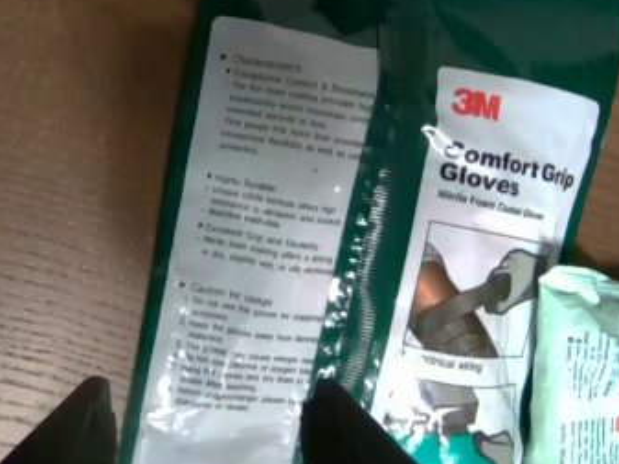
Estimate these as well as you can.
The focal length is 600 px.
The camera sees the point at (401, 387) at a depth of 193 mm.
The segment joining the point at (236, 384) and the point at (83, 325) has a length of 51 mm.
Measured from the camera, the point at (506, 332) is 201 mm away.
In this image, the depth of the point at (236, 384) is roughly 184 mm.
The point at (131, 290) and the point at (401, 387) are 89 mm apart.
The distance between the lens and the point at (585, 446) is 207 mm.
